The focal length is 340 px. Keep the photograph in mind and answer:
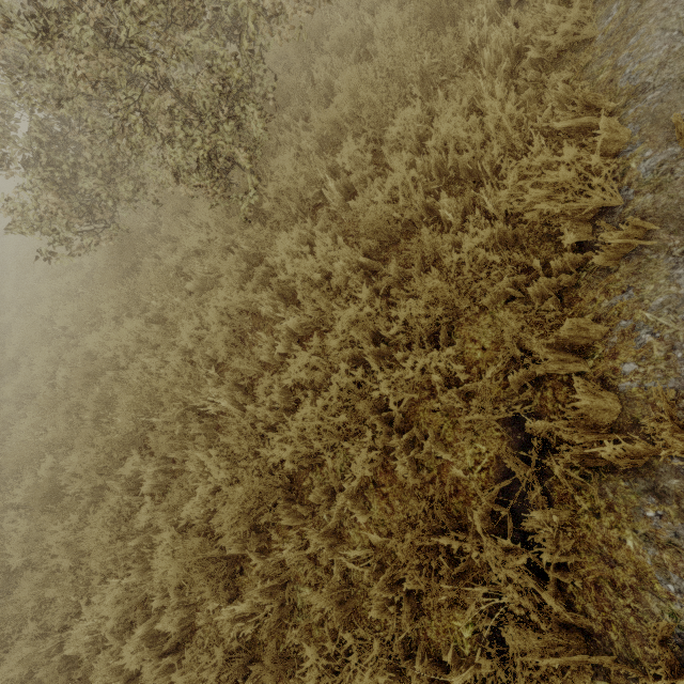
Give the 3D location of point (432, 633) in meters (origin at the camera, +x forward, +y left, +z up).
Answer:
(2.51, -0.66, -2.14)

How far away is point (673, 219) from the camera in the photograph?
2.14 metres

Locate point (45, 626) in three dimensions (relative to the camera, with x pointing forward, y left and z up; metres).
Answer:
(4.55, 3.95, -3.79)

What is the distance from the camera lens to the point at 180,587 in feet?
12.9

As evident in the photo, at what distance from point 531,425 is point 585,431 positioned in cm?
35

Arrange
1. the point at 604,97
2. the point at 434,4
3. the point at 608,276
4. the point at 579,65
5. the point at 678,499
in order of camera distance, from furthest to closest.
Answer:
the point at 434,4
the point at 579,65
the point at 604,97
the point at 608,276
the point at 678,499

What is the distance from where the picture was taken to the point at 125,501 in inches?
176

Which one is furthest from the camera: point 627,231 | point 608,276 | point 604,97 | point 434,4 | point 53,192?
point 53,192

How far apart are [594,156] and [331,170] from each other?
120 inches

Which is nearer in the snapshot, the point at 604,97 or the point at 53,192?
the point at 604,97

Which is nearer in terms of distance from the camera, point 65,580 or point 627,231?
point 627,231

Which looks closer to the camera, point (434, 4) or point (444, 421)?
point (444, 421)

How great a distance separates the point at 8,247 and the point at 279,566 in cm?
1566

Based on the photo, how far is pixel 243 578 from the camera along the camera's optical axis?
11.5 feet

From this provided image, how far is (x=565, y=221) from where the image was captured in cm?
269

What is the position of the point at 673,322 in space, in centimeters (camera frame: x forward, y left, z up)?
(200, -194, 12)

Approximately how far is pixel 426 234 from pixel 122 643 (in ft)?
18.4

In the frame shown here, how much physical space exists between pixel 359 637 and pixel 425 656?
2.41 feet

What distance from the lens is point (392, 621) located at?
2508 millimetres

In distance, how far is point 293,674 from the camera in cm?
278

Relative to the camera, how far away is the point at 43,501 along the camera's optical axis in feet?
17.0

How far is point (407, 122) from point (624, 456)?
148 inches

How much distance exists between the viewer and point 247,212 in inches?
188
